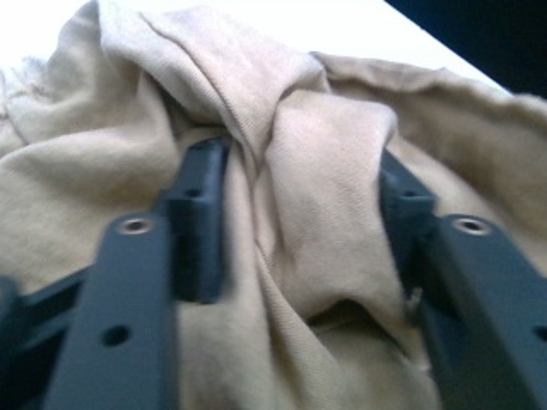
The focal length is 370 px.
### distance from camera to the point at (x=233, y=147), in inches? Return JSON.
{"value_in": 4.3}

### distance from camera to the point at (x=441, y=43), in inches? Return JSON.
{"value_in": 15.2}

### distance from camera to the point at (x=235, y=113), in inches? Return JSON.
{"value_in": 4.0}

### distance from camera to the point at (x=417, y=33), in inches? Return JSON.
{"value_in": 14.6}

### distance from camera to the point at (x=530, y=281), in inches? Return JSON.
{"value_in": 2.5}

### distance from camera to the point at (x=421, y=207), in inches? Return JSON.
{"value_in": 3.3}

